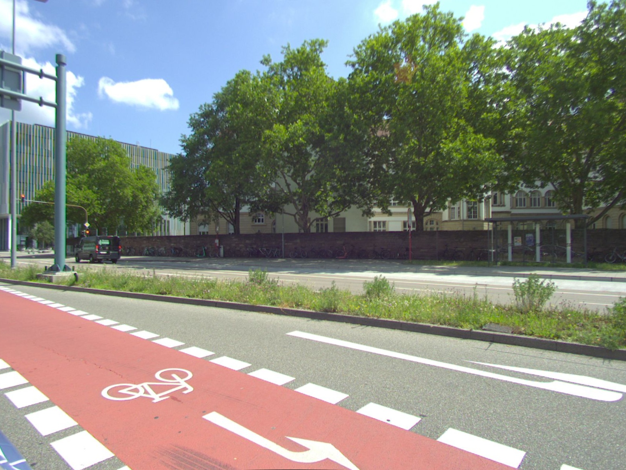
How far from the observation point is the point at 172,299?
877 cm

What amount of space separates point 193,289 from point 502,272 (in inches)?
573

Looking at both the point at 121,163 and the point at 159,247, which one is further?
the point at 121,163

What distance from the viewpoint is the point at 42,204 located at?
4106cm

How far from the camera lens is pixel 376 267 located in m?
23.0

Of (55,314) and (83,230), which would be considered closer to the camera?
(55,314)

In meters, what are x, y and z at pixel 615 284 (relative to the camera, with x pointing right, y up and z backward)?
(10.97, -1.75, -14.71)

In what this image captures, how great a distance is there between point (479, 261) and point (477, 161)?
21.3ft

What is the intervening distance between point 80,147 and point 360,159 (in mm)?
41845

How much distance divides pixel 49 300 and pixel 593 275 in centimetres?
1884

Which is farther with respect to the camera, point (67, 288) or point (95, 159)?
point (95, 159)

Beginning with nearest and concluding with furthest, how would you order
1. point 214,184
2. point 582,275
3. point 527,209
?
1. point 582,275
2. point 214,184
3. point 527,209

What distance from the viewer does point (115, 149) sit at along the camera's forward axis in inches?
2061

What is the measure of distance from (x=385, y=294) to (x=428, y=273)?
42.0ft

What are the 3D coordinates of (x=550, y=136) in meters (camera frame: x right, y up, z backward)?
(13.28, 5.37, -22.49)

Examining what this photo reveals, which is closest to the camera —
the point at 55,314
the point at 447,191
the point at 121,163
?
the point at 55,314

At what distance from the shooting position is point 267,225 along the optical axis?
192 ft

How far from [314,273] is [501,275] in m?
9.22

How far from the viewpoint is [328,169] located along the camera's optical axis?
2675cm

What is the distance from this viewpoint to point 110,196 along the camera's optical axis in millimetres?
49755

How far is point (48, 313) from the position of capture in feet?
25.0

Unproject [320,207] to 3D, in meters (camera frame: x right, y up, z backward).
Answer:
(0.72, 2.73, -39.58)

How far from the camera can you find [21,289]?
1170 centimetres
